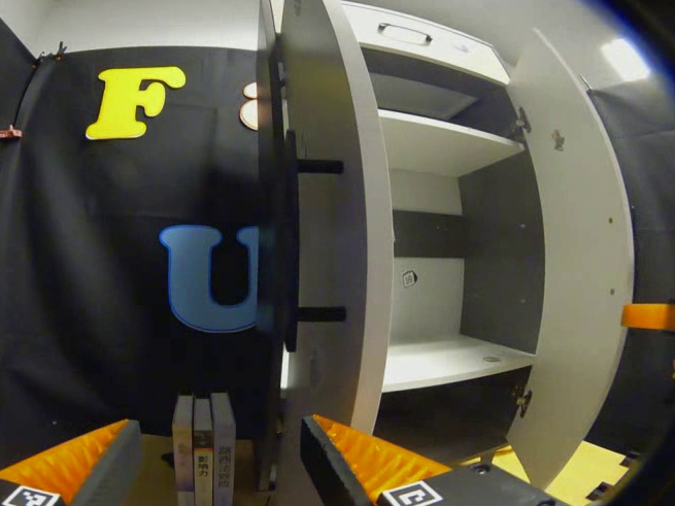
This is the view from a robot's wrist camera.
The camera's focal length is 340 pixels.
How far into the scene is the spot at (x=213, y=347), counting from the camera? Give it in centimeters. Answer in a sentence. The camera sees the spot at (x=213, y=347) at a depth of 78.0 cm.
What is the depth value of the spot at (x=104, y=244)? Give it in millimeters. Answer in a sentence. The spot at (x=104, y=244) appears at a camera distance of 673 mm.
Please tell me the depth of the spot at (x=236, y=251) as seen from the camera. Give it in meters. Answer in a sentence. From the viewpoint of this photo, the spot at (x=236, y=251) is 0.821 m away.
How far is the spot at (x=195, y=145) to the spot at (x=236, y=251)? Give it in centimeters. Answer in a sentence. The spot at (x=236, y=251) lies at a distance from the spot at (x=195, y=145) of about 35.7 cm.
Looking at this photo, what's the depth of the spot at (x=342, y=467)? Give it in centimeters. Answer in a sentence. The spot at (x=342, y=467) lies at roughly 9.6 cm from the camera.
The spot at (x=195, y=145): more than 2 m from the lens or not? nope
